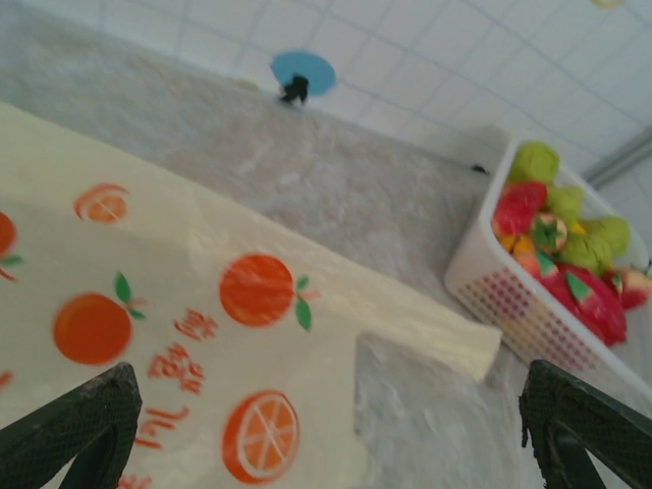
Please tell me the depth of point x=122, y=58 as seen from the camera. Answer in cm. around 41.0 centimetres
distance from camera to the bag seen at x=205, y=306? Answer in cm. around 30.6 centimetres
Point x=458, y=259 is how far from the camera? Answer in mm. around 437 millimetres
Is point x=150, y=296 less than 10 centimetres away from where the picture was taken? no
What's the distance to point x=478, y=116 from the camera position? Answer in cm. around 63.1 centimetres
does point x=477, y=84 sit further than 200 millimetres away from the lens yes
